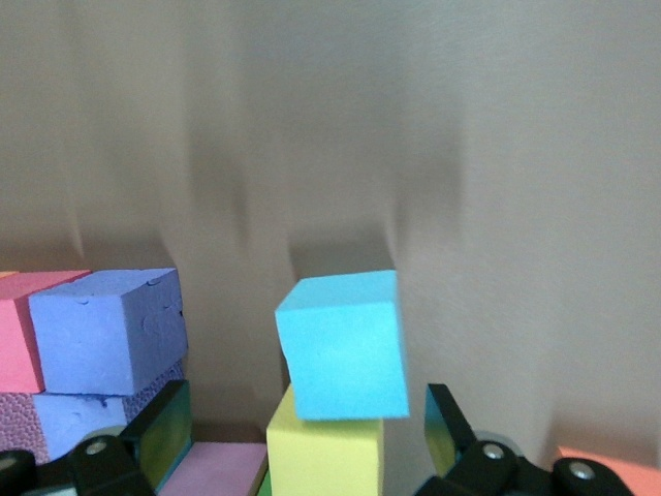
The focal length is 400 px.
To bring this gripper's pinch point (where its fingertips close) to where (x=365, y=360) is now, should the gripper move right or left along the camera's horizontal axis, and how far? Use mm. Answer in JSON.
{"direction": "right", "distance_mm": 24}

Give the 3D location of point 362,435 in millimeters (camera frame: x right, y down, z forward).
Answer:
(12, 81, 177)

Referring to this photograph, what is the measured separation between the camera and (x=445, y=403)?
0.437ft

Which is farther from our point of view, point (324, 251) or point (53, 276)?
point (53, 276)

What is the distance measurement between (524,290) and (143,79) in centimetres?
26.0

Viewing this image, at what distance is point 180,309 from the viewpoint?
0.880ft

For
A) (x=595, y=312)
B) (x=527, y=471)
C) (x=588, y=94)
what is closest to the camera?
(x=527, y=471)

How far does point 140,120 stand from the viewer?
0.248m

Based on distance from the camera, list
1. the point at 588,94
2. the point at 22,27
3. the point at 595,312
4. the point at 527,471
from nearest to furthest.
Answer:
the point at 527,471 → the point at 588,94 → the point at 595,312 → the point at 22,27

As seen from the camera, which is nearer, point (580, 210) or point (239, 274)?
point (580, 210)

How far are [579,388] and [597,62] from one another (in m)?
0.182

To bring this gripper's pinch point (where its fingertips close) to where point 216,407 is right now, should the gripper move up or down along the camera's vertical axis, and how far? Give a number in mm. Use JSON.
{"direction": "down", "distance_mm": 48}

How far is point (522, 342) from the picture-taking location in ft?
0.780

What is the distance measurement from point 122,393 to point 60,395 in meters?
0.042

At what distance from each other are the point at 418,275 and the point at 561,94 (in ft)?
0.399

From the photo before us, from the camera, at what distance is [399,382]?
168mm

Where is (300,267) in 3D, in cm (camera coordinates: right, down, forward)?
(-2.1, 0.9, 25.1)

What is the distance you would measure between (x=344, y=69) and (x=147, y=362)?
202 millimetres

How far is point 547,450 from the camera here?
24.9 centimetres

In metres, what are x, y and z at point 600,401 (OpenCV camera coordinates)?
(0.160, 0.089, 0.237)

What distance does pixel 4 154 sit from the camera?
0.881ft

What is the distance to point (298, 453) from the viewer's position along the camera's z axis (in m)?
0.183

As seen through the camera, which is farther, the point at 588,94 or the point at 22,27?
the point at 22,27

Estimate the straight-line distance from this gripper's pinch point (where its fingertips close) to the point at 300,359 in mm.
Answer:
19

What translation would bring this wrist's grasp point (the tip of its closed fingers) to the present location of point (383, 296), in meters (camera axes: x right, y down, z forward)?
(0.032, -0.043, 0.010)

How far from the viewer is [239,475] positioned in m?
0.259

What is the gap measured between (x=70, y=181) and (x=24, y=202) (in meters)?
0.042
